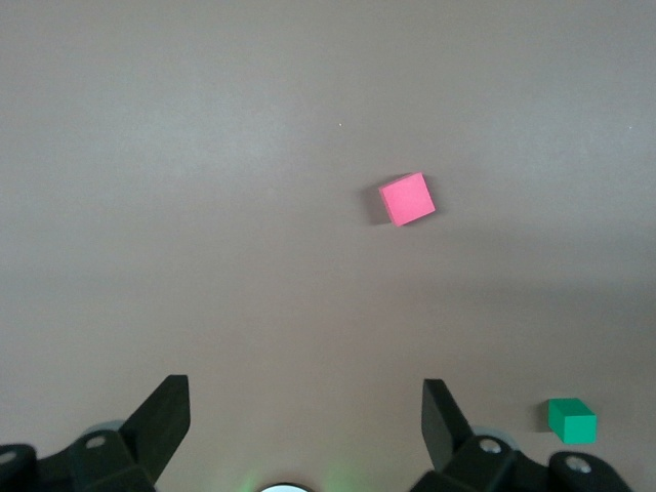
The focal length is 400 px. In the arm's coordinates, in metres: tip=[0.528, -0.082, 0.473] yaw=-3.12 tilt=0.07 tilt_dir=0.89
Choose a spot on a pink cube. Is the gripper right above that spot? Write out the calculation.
Pink cube: pixel (406, 197)
Spot straight below the gripper: (337, 248)
Gap right in the image ≈ 0.100 m
Gap up in the image ≈ 0.080 m
Image right, in the arm's axes = (cos(yaw), sin(yaw)) = (cos(-3.12), sin(-3.12)) = (-1.000, -0.022)
Image up, in the arm's axes = (-sin(yaw), cos(yaw)) = (0.022, -1.000)
Move = gap right × image right + gap up × image up = 0.100 × (-1.000, -0.022) + 0.080 × (0.022, -1.000) = (-0.098, -0.082) m
Goal = tip + move = (0.528, -0.082) + (-0.098, -0.082) = (0.430, -0.164) m
Length of the move = √((-0.098)² + (-0.082)²) = 0.128 m
Lined up (within 0.02 m)? 0.128 ≥ 0.02, so no
